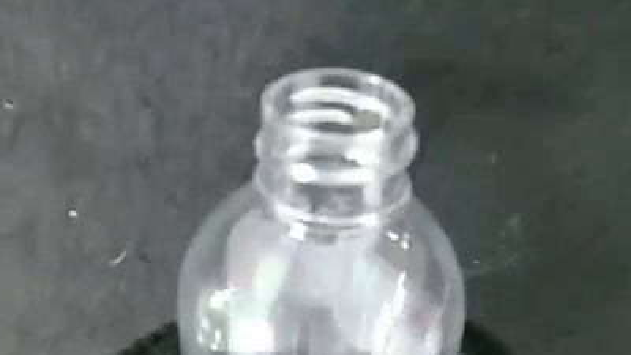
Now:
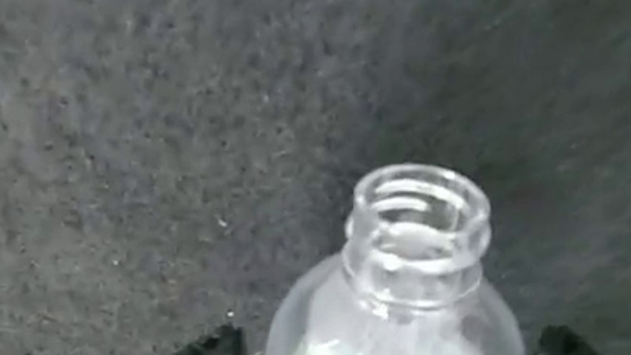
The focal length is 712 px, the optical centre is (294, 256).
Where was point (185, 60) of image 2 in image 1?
out of view
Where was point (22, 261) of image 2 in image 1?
out of view
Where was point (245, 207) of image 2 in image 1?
[18, 79]
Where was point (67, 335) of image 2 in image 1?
out of view
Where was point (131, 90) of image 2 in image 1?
out of view
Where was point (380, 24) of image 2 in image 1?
out of view
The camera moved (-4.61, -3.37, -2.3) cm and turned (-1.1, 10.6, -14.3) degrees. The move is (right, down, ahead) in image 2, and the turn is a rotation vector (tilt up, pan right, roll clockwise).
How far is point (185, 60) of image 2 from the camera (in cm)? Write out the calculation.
In image 1: out of view, so can't triangulate
Depth by eye ≈ 11.1 cm
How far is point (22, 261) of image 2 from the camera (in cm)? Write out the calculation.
In image 1: out of view, so can't triangulate
Depth by eye ≈ 14.3 cm
